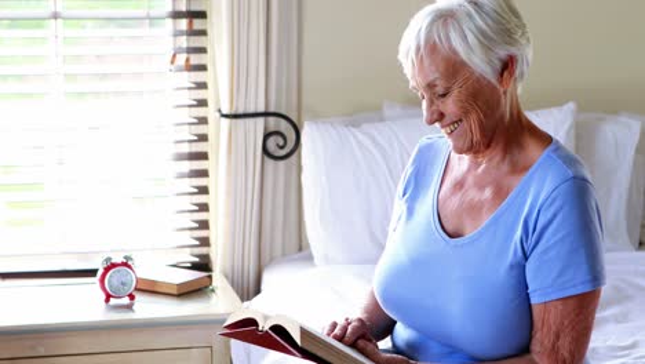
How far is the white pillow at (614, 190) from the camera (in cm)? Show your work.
Edges: (605, 113), (616, 250)
Real size ≈ 37.3 cm
Size in pixels = √((616 − 605)² + (250 − 113)²) = 137 px
Focal length ≈ 1170 px
Depth = focal length × real size ÷ size in pixels = 1170 × 37.3 ÷ 137 = 318.5 cm
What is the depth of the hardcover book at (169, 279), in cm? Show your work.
Edges: (136, 275), (211, 284)
Real size ≈ 18.7 cm
Size in pixels = √((211 − 136)² + (284 − 275)²) = 76 px
Depth = focal length × real size ÷ size in pixels = 1170 × 18.7 ÷ 76 = 287.9 cm
